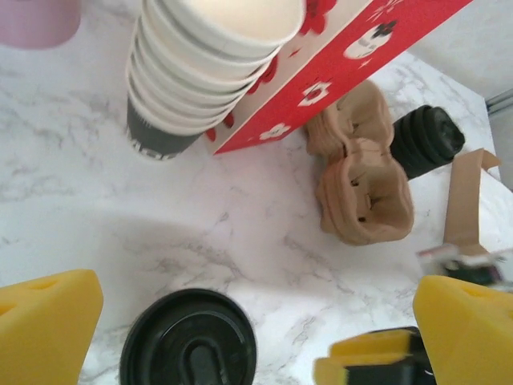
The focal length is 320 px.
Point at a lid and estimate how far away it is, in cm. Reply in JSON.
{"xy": [188, 343], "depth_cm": 19.0}
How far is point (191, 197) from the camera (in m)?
0.345
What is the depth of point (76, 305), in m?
0.083
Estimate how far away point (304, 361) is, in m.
0.355
